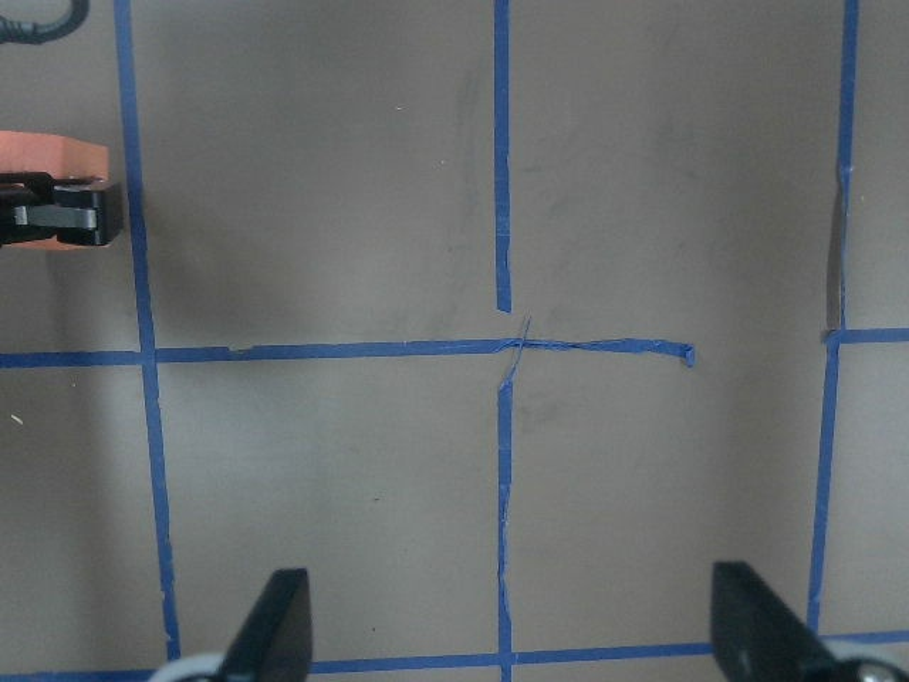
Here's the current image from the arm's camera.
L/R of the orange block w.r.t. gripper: left
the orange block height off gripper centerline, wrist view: up: 0.142 m
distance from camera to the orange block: 0.368 m
